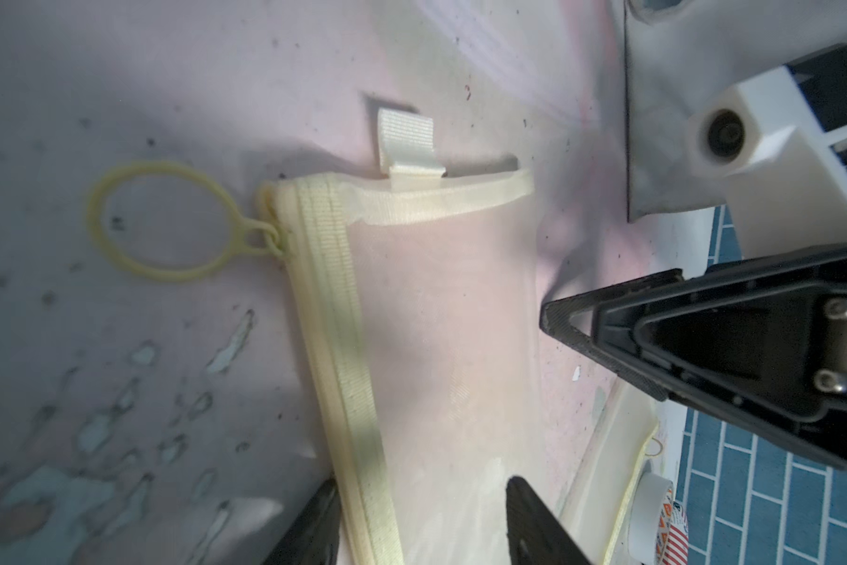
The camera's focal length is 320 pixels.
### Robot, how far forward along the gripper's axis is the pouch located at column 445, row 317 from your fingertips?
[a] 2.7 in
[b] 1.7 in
b

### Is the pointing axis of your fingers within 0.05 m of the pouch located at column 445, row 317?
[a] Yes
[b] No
a

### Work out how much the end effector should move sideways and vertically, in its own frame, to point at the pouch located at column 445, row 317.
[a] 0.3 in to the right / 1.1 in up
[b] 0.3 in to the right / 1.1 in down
a

